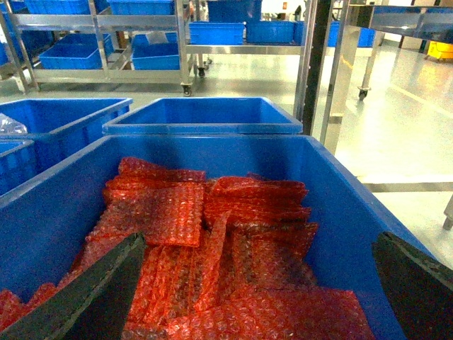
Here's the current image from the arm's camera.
**Question:** How far must you still advance to be level with the red bubble-wrap bags seen at (212, 240)? Not visible? Then just say 'not visible'.
**Answer:** Approximately 17.0 centimeters.

